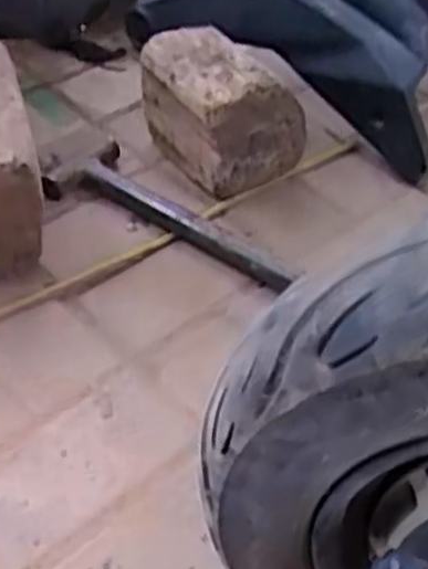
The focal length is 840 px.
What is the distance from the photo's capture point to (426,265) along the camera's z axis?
30.3cm

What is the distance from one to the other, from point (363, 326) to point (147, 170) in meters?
0.579

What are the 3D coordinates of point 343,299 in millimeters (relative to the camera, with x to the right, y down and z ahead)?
(49, 6, 324)

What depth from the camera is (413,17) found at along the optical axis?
0.824 meters

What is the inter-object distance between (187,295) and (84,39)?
40.2cm

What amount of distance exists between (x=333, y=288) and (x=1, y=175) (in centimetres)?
41.0

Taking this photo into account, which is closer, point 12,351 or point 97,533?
point 97,533

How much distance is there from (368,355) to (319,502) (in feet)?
0.341

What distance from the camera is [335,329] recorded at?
1.054ft

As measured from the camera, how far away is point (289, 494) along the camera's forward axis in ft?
1.251

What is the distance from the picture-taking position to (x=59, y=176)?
82.8 cm

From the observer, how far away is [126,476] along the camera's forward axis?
63.5cm

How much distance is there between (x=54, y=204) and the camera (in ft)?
2.704

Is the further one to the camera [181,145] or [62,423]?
[181,145]

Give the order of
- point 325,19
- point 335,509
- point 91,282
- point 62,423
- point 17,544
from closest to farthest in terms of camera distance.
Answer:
point 335,509, point 17,544, point 62,423, point 91,282, point 325,19

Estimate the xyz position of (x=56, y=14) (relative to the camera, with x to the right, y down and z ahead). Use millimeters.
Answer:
(-182, -311, 967)

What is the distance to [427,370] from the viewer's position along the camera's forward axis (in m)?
0.302

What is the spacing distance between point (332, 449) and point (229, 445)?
52 mm

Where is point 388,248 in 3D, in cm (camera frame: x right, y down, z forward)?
(6.6, -1.4, 32.2)

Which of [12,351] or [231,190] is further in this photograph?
[231,190]

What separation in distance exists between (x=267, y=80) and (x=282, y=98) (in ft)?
0.084

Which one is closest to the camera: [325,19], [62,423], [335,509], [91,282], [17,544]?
[335,509]

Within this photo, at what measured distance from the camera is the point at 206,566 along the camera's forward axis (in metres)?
0.594
